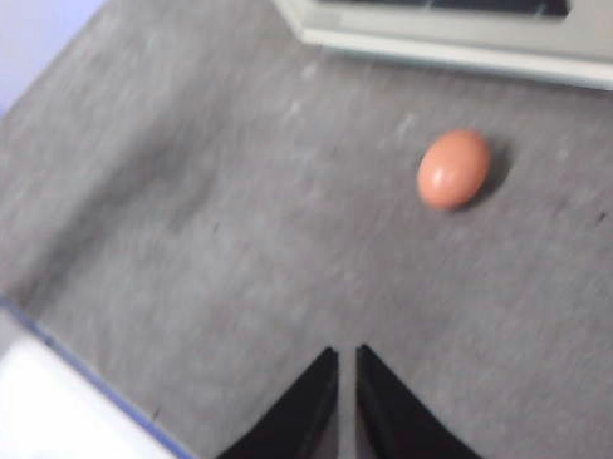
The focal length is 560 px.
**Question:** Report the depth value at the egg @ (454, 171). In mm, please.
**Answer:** I'd say 358 mm.

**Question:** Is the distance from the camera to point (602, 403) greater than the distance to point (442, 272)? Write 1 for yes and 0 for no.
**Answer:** 0

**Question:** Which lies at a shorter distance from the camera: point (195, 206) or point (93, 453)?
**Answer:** Point (93, 453), I think.

